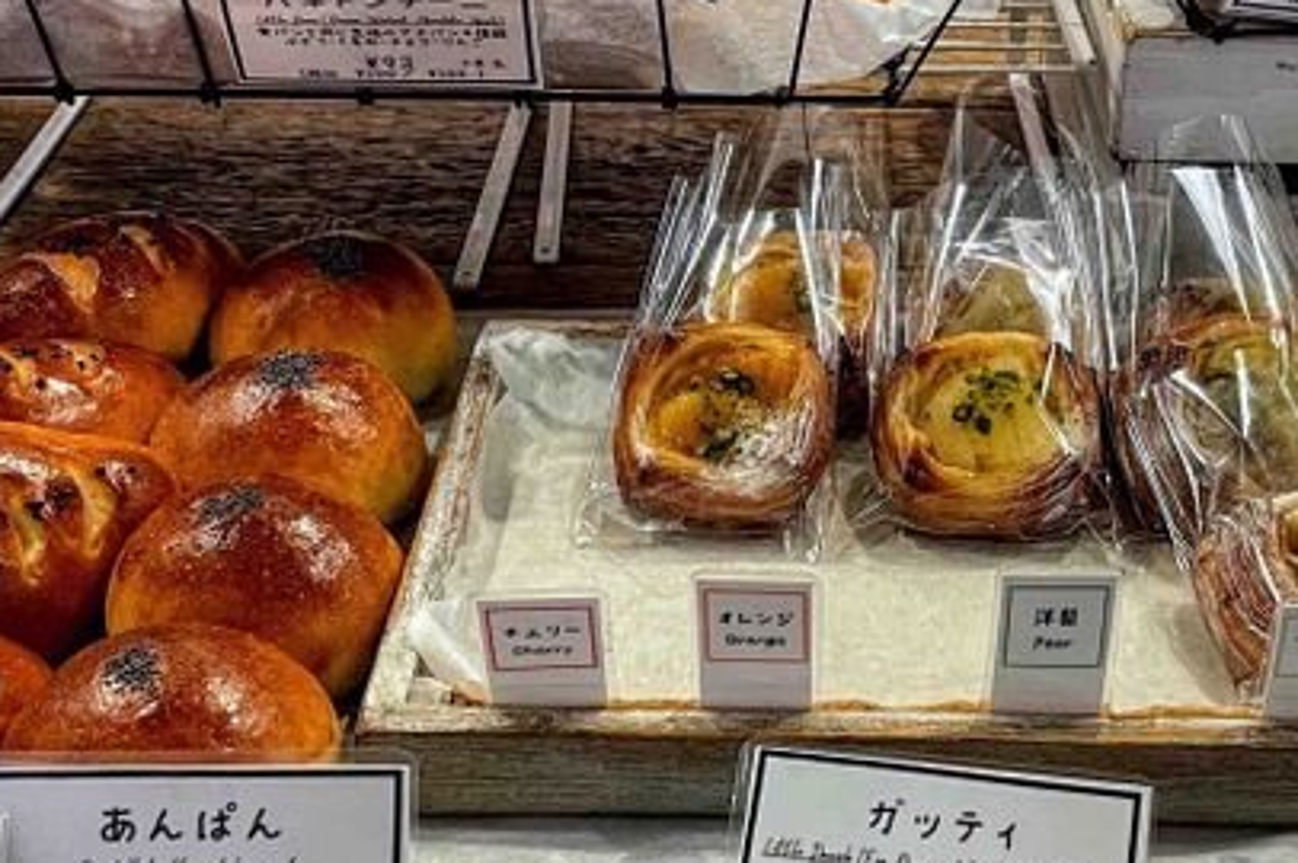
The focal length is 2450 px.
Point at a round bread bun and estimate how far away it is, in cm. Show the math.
Location: (180, 701)
Endpoints: (27, 707), (330, 701)
Apparent size = sqrt((330 - 27)**2 + (707 - 701)**2) = 303 px
Physical size ~ 6.9 cm
Distance from the camera = focal length * physical size / apparent size = 2450 * 6.9 / 303 = 55.8 cm
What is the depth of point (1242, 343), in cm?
67.9
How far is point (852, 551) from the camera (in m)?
0.648
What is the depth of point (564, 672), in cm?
58.2
